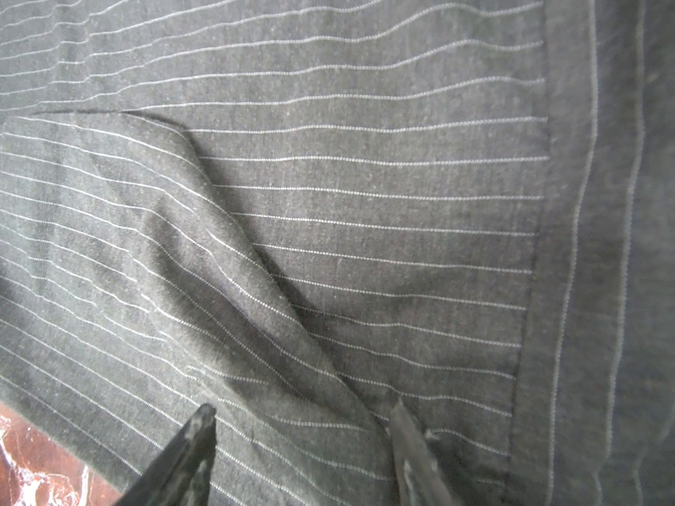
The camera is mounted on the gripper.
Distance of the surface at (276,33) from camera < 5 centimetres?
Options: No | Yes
No

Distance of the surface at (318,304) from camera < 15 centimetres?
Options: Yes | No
Yes

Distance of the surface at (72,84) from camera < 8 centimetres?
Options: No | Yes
No

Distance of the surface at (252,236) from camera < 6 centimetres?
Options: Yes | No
No

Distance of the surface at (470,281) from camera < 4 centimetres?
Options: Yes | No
No

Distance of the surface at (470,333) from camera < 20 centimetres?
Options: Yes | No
Yes

